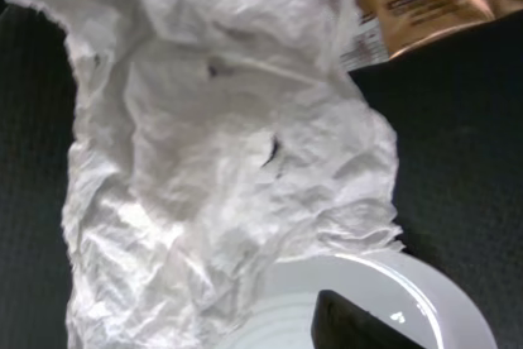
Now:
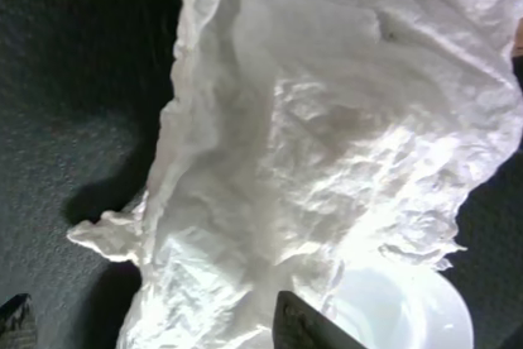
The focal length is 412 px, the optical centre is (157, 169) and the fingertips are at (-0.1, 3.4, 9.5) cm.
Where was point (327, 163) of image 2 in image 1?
[176, 166]
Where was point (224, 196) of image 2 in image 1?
[124, 201]
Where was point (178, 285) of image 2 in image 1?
[101, 268]
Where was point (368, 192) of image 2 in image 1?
[208, 181]
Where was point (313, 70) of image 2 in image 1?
[164, 107]
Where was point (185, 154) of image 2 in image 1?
[92, 176]
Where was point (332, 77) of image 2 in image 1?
[176, 109]
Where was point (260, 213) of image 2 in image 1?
[145, 208]
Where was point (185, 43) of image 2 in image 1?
[82, 106]
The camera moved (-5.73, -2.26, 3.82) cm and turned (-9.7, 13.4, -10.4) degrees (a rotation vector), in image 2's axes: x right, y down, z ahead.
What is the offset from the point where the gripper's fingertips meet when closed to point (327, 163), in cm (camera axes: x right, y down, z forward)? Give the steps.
In image 1: (176, 166)
Lens distortion: small
Without the rotation = (176, 166) rotated by (9.7, -13.4, 10.4) degrees = (85, 90)
Parallax in x = 85 − 327 = -242 px
Pixels from centre = 85 − 157 = -72 px
Depth = (focal length × move right − pixels from centre × move ahead) ÷ parallax = (412 × (-5.73) − (-72) × 3.82) ÷ (-242) = (-2360.76 − (-275.04)) ÷ (-242) = -2085.72 ÷ (-242) = 8.6 cm
Right of the camera = (x − centre x) × depth ÷ focal length = (327 − 157) × 8.6 ÷ 412 = 3.5 cm
Down from the camera = (y − centre y) × depth ÷ focal length = (163 − 169) × 8.6 ÷ 412 = -0.1 cm
From the fingertips = (right, down, depth) − fingertips = (3.5, -0.1, 8.6) − (-0.1, 3.4, 9.5) = (3.6, -3.5, -0.9) cm
Between the fingers? no
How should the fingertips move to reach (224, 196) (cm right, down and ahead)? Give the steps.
In image 1: (124, 201)
Lens distortion: small
Without the rotation = (124, 201) rotated by (9.7, -13.4, 10.4) degrees = (24, 115)
Parallax in x = 24 − 224 = -200 px
Pixels from centre = 24 − 157 = -133 px
Depth = (focal length × move right − pixels from centre × move ahead) ÷ parallax = (412 × (-5.73) − (-133) × 3.82) ÷ (-200) = (-2360.76 − (-508.06)) ÷ (-200) = -1852.7 ÷ (-200) = 9.3 cm
Right of the camera = (x − centre x) × depth ÷ focal length = (224 − 157) × 9.3 ÷ 412 = 1.5 cm
Down from the camera = (y − centre y) × depth ÷ focal length = (196 − 169) × 9.3 ÷ 412 = 0.6 cm
From the fingertips = (right, down, depth) − fingertips = (1.5, 0.6, 9.3) − (-0.1, 3.4, 9.5) = (1.6, -2.8, -0.2) cm
Between the fingers? no
